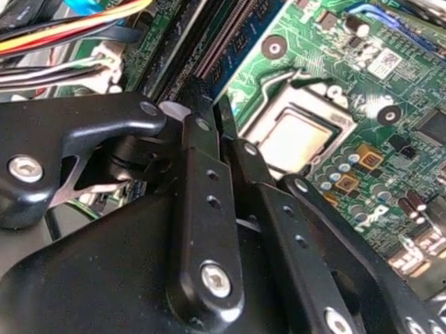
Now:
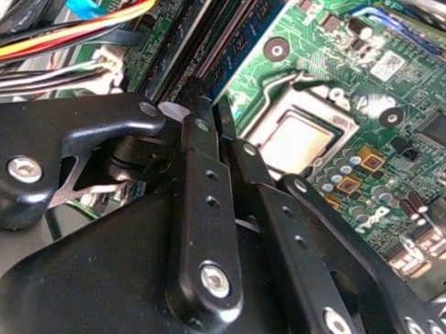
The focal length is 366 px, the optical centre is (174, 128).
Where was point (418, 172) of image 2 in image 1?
[417, 170]
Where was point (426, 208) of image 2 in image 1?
[425, 207]
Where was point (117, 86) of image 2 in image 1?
[115, 84]
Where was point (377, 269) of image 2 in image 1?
on the gripper
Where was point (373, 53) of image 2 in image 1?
[370, 51]
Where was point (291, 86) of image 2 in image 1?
[288, 84]
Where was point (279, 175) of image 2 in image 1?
[279, 175]
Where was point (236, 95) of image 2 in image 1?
[235, 93]
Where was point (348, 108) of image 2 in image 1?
[346, 106]
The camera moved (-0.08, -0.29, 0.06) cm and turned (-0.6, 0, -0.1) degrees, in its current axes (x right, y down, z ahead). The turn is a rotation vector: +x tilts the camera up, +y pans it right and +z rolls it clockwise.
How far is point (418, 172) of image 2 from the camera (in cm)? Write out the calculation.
Same point in image 1: (417, 170)
Lens distortion: small
With the camera's turn undone = (417, 170) rotated by (0.6, 0, 0.1) degrees = (417, 167)
Disparity in y = 167 - 172 = -5 px, too small to triangulate
Estimated depth ≈ 20.8 cm
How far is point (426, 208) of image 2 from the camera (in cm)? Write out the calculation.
Same point in image 1: (425, 207)
Lens distortion: too large to triangulate
Estimated depth ≈ 20.8 cm
